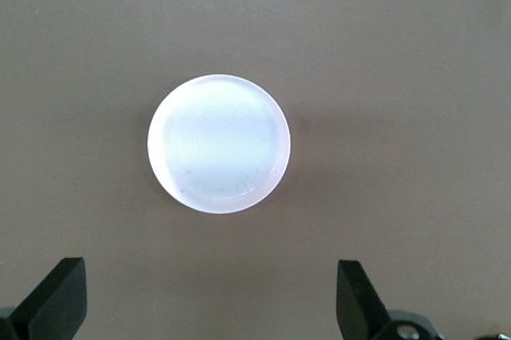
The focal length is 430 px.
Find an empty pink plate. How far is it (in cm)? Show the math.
Position in the image: (218, 143)
Opposite edges: (169, 193), (269, 94)
Size in the image = √((269 - 169)² + (193 - 94)²) = 141 px
Real size ≈ 18.5 cm
Depth = focal length × real size / size in the image = 430 × 18.5 / 141 = 56.4 cm
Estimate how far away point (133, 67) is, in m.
0.554
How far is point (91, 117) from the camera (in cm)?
56.3
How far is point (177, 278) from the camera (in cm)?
59.8
